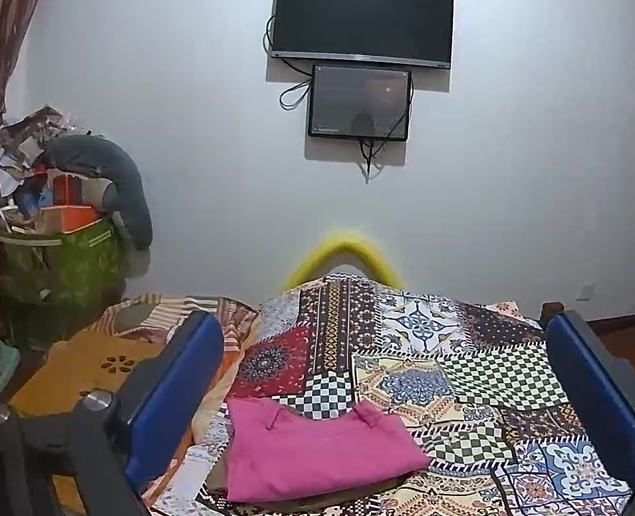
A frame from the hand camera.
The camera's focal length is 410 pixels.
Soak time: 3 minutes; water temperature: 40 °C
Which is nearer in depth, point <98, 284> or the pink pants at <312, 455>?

The pink pants at <312, 455> are the nearer one.

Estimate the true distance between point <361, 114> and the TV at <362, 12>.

Roughly 0.42 m.

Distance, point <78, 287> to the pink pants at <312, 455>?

Somewhere around 1.27 m.

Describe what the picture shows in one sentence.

A folded pink garment lies on a boldly patterned cloth between two blue-padded gripper jaws, with dark screens mounted on a pale wall behind and a heap of assorted items at the left.

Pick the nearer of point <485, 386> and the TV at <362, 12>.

It's point <485, 386>.

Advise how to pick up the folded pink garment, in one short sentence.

Slide one jaw under the folded layers and grip them together gently so the garment stays folded.

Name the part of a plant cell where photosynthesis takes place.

The chloroplast

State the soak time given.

3 minutes

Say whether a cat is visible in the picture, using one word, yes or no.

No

